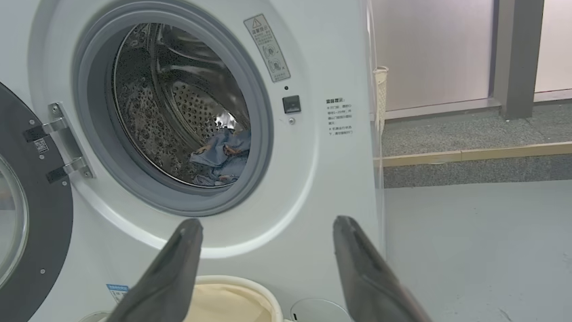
viewer distance to the point at (346, 162): 44.9 centimetres
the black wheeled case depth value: No black wheeled case in this image
grey upright post position in the image: (515, 24)
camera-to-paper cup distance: No paper cup in this image
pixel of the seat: Not visible
